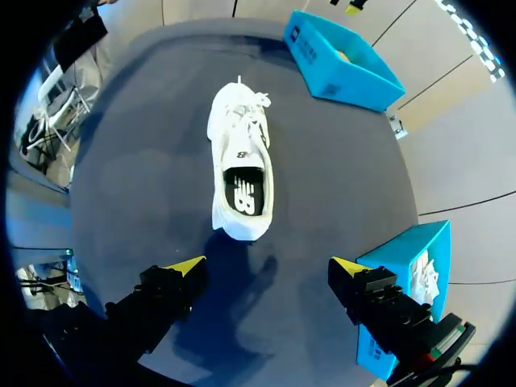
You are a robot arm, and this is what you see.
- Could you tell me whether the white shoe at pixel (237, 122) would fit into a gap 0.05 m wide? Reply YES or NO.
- NO.
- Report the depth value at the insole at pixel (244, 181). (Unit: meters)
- 0.207 m.
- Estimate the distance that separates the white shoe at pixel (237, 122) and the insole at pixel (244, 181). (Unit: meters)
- 0.088 m.
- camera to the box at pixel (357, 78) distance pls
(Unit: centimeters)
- 29.5 cm.
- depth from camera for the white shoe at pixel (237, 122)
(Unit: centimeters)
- 22.2 cm.
